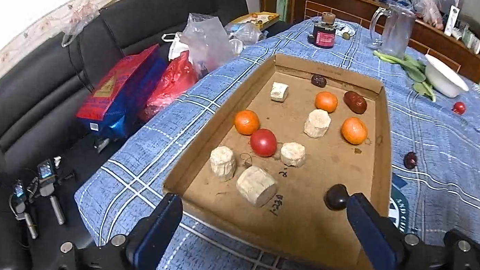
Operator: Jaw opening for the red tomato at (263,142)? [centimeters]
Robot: roughly 3.0 centimeters
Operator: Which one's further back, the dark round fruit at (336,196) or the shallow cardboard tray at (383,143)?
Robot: the shallow cardboard tray
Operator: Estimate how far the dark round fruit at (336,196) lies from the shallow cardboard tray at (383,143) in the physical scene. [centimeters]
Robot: roughly 10.8 centimeters
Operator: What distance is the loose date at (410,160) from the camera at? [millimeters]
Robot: roughly 237 millimeters
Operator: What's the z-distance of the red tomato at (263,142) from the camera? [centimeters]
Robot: roughly 23.2 centimeters
